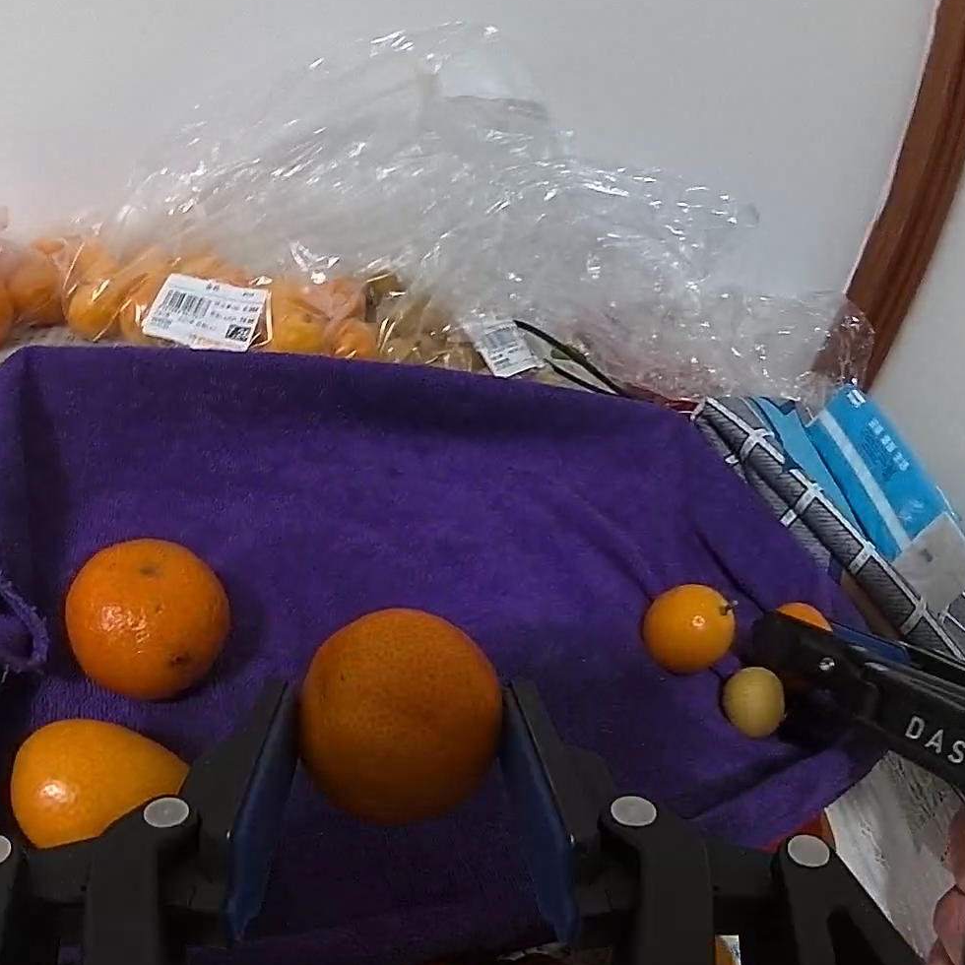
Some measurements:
I need the width of the large orange at 399,705. No need to be exact.

39 mm.

Is it the purple towel at 531,514 or the large orange at 399,705 that's closer to the camera?

The large orange.

